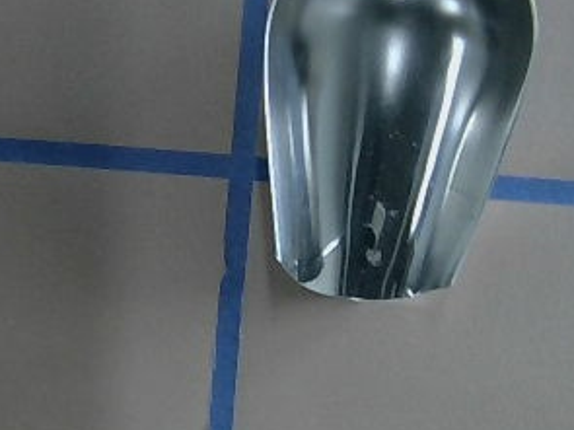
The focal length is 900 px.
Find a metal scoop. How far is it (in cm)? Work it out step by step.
Pixel: (403, 14)
Endpoints: (267, 28), (534, 28)
Size in pixels = 534 − 267 = 267 px
Real size ≈ 9.6 cm
Depth = focal length × real size / size in pixels = 900 × 9.6 / 267 = 32.4 cm
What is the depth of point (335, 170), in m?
0.34
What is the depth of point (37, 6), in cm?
37.6
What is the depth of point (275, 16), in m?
0.33
